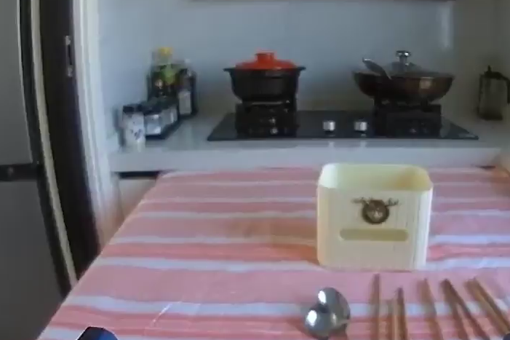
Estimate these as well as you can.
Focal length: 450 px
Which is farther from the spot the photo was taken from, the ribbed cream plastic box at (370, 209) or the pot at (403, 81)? pot
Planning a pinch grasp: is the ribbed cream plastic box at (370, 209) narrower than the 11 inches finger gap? Yes.
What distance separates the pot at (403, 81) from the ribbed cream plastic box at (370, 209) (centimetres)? 71.9
